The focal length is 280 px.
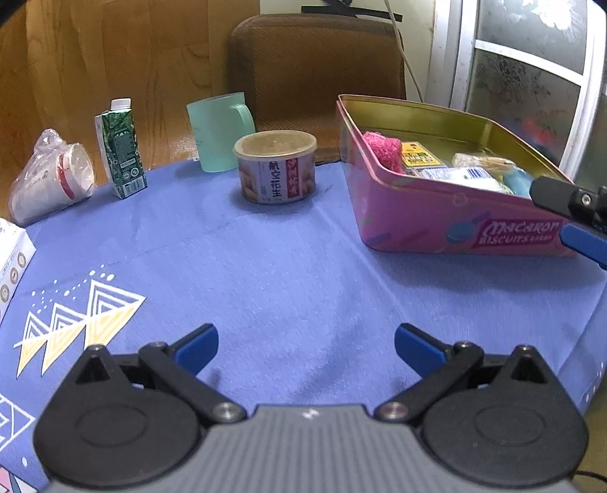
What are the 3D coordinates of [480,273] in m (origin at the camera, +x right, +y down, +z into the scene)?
(0.142, 0.014, 0.206)

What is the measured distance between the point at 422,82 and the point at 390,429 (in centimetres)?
72.2

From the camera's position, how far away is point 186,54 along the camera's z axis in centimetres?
33.1

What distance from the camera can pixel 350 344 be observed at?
0.161m

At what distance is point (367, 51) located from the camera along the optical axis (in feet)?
1.374

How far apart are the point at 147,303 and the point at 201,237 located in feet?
0.255

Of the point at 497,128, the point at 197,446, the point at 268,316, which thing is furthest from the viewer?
the point at 497,128

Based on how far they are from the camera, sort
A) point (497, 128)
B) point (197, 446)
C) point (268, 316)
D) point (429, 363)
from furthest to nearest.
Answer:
1. point (497, 128)
2. point (268, 316)
3. point (429, 363)
4. point (197, 446)

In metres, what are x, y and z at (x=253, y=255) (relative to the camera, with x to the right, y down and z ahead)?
(-0.044, -0.002, 0.216)

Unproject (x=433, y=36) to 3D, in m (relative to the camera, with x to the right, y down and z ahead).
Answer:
(0.289, -0.522, 0.463)

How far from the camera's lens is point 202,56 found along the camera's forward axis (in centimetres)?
34.5

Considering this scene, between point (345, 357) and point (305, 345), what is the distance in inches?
0.96

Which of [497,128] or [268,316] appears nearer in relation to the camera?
[268,316]

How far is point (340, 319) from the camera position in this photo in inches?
6.85

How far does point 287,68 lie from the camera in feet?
1.282

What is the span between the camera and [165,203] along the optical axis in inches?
11.08

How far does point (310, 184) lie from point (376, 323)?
0.535 feet

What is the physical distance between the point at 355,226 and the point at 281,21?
1.260ft

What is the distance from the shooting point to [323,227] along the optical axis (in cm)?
24.0

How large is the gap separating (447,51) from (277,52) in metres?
0.408

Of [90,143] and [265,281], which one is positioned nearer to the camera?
[265,281]

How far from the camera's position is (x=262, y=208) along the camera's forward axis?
0.868 feet

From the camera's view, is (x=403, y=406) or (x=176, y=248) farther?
(x=176, y=248)
